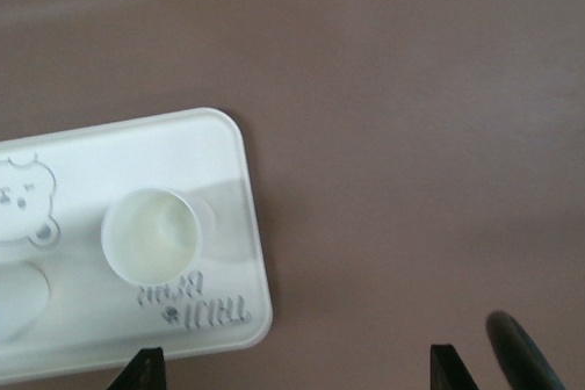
can u tell if the cup at <157, 230> is left or right of gripper
left

For alignment with the tray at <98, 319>, would you move the gripper left or right?
left

Camera-to-tray range, in mm? Just the number.
422

How far is the cup at <157, 230> beyond where the jaws currently end, along the gripper axis, in mm? Just the number.
254

